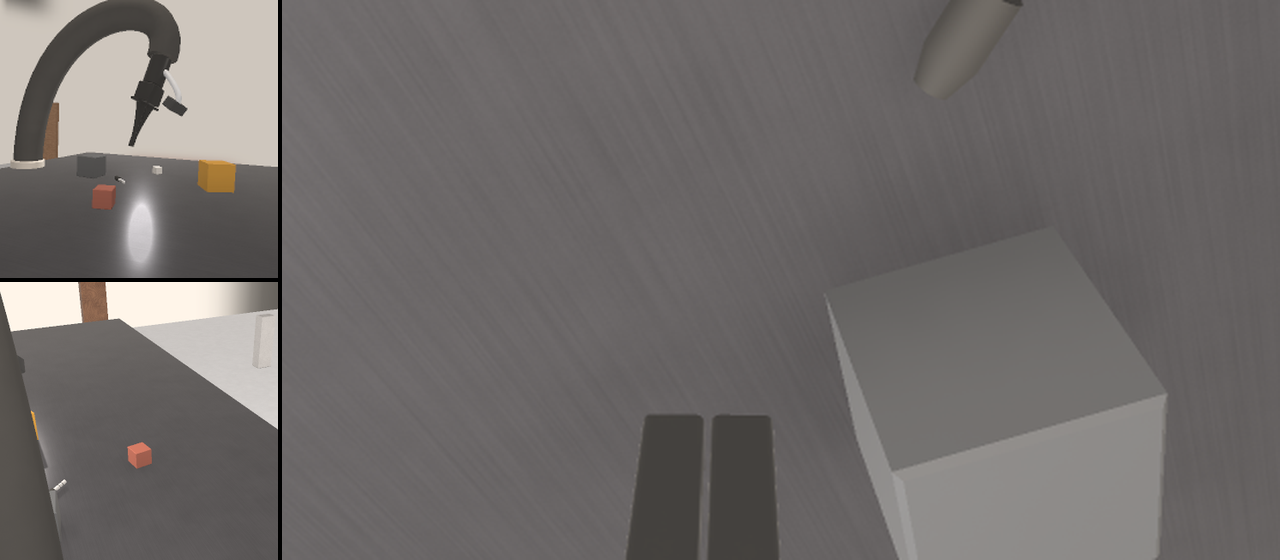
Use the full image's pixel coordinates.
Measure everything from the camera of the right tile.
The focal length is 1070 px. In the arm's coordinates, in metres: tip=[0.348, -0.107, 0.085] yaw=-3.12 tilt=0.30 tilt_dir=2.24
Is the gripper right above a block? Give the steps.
Block: at (1002, 422)
Going straight down, the gripper lands at: (640, 107)
Gap right in the image ~ 0.059 m
Gap up in the image ~ -0.045 m
Image right, in the arm's axes = (cos(yaw), sin(yaw)) = (cos(-3.12), sin(-3.12)) = (-1.000, -0.022)
Image up, in the arm's axes = (-sin(yaw), cos(yaw)) = (0.022, -1.000)
Move = gap right * image right + gap up * image up = 0.059 * (-1.000, -0.022) + (-0.045) * (0.022, -1.000) = (-0.060, 0.044) m
Target = tip + move = (0.348, -0.107) + (-0.060, 0.044) = (0.288, -0.063) m
Length of the move = sqrt((-0.060)**2 + 0.044**2) = 0.074 m
Lined up (within 0.02 m)? 0.074 >= 0.02, so no
